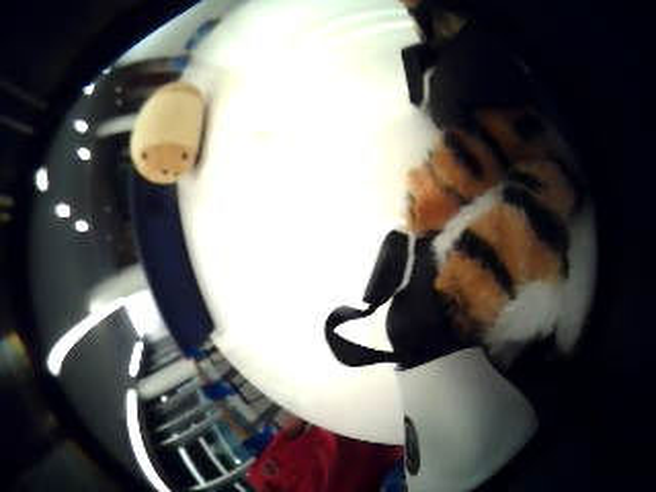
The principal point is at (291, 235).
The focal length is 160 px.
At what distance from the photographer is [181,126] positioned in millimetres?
116

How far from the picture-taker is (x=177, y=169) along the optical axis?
5.86 inches

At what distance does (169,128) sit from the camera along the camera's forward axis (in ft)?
0.357

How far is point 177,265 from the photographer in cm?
27.3

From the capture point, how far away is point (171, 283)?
25.8 cm

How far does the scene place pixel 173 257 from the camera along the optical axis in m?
0.268

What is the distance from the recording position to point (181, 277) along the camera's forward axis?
0.277 meters

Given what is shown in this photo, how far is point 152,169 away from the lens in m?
0.130

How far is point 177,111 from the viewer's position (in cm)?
10.7
